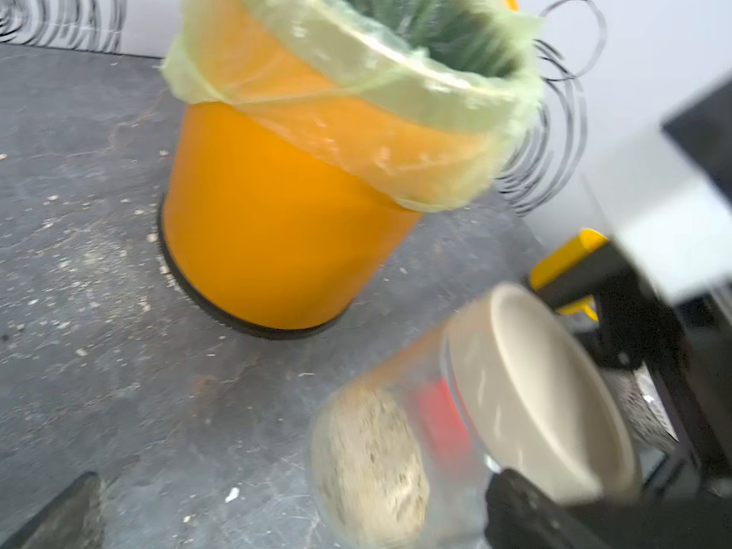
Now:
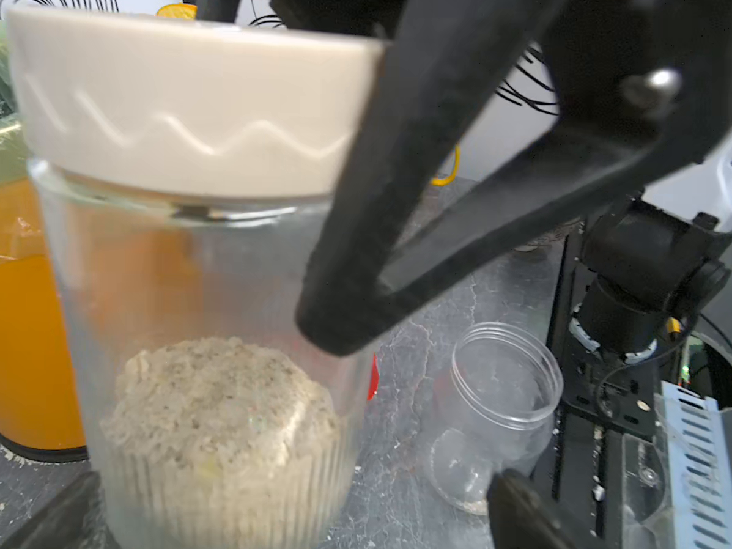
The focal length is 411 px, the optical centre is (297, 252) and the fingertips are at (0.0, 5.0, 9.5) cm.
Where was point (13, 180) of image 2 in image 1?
[419, 123]
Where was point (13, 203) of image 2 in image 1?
[398, 137]
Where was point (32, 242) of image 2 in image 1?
[374, 173]
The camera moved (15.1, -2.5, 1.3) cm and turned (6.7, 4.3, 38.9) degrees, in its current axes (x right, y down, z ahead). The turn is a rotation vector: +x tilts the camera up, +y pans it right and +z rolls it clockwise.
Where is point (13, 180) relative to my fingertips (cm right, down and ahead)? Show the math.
Same point in image 1: (419, 123)
Lens distortion: small
Without the rotation = (419, 123) rotated by (-6.7, -4.3, -38.9) degrees = (298, 137)
Disparity in x = 298 − 13 = 285 px
Pixels from centre = 298 − 297 = 1 px
Depth = (focal length × move right − pixels from centre × move ahead) / disparity = (411 × 15.1 − 1 × 1.3) / 285 = (6206.1 − 1.3) / 285 = 6204.8 / 285 = 21.8 cm
Right of the camera ≈ -15.1 cm
Down from the camera ≈ -3.6 cm
From the fingertips = (right, down, depth) − fingertips = (-15.1, -3.6, 21.8) − (0.0, 5.0, 9.5) = (-15.1, -8.6, 12.3) cm
Is that point where the fingertips would close? no
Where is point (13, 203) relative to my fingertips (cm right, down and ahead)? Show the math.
Same point in image 1: (398, 137)
Lens distortion: small
Without the rotation = (398, 137) rotated by (-6.7, -4.3, -38.9) degrees = (290, 159)
Disparity in x = 290 − 13 = 277 px
Pixels from centre = 290 − 297 = -7 px
Depth = (focal length × move right − pixels from centre × move ahead) / disparity = (411 × 15.1 − (-7) × 1.3) / 277 = (6206.1 − (-9.1)) / 277 = 6215.2 / 277 = 22.4 cm
Right of the camera ≈ -15.5 cm
Down from the camera ≈ -2.5 cm
From the fingertips = (right, down, depth) − fingertips = (-15.5, -2.5, 22.4) − (0.0, 5.0, 9.5) = (-15.5, -7.5, 12.9) cm
Is that point where the fingertips would close? no
